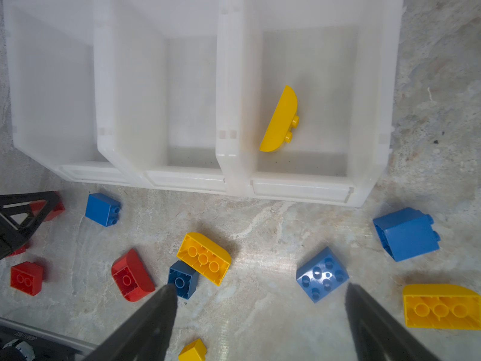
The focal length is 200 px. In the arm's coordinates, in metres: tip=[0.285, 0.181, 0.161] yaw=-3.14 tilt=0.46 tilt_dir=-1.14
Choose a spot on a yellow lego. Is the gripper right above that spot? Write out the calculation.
Yellow lego: at (439, 306)
Spot straight below the gripper: (292, 219)
Offset right in the picture ≈ 0.148 m
Offset up in the picture ≈ -0.068 m
Picture right, in the arm's axes = (cos(yaw), sin(yaw)) = (cos(-3.14), sin(-3.14)) = (-1.000, -0.002)
Picture up, in the arm's axes = (-sin(yaw), cos(yaw)) = (0.002, -1.000)
Move = offset right × picture right + offset up × picture up = 0.148 × (-1.000, -0.002) + (-0.068) × (0.002, -1.000) = (-0.148, 0.068) m
Goal = tip + move = (0.285, 0.181) + (-0.148, 0.068) = (0.137, 0.249) m
Length of the move = √((-0.148)² + 0.068²) = 0.163 m
Lined up (within 0.02 m)? 0.163 ≥ 0.02, so no
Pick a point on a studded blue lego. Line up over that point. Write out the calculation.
Studded blue lego: at (409, 238)
Spot straight below the gripper: (292, 219)
Offset right in the picture ≈ 0.112 m
Offset up in the picture ≈ -0.003 m
Picture right, in the arm's axes = (cos(yaw), sin(yaw)) = (cos(-3.14), sin(-3.14)) = (-1.000, -0.002)
Picture up, in the arm's axes = (-sin(yaw), cos(yaw)) = (0.002, -1.000)
Move = offset right × picture right + offset up × picture up = 0.112 × (-1.000, -0.002) + (-0.003) × (0.002, -1.000) = (-0.112, 0.003) m
Goal = tip + move = (0.285, 0.181) + (-0.112, 0.003) = (0.173, 0.184) m
Length of the move = √((-0.112)² + 0.003²) = 0.112 m
Lined up already (within 0.02 m)? 0.112 ≥ 0.02, so no
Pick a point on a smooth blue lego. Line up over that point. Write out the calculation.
Smooth blue lego: at (102, 208)
Spot straight below the gripper: (292, 219)
Offset right in the picture ≈ -0.255 m
Offset up in the picture ≈ 0.004 m
Picture right, in the arm's axes = (cos(yaw), sin(yaw)) = (cos(-3.14), sin(-3.14)) = (-1.000, -0.002)
Picture up, in the arm's axes = (-sin(yaw), cos(yaw)) = (0.002, -1.000)
Move = offset right × picture right + offset up × picture up = -0.255 × (-1.000, -0.002) + 0.004 × (0.002, -1.000) = (0.255, -0.003) m
Goal = tip + move = (0.285, 0.181) + (0.255, -0.003) = (0.540, 0.178) m
Length of the move = √(0.255² + (-0.003)²) = 0.255 m
Lined up already (within 0.02 m)? 0.255 ≥ 0.02, so no
